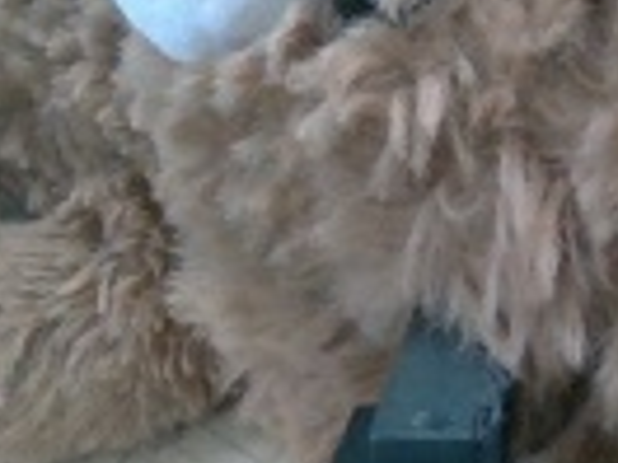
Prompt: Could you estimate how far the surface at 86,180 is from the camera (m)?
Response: 0.176 metres

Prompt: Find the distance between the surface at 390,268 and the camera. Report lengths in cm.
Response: 8.7 centimetres

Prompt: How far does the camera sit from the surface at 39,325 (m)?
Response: 0.171 metres

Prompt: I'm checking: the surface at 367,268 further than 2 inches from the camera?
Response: Yes

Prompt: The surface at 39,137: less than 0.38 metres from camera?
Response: Yes

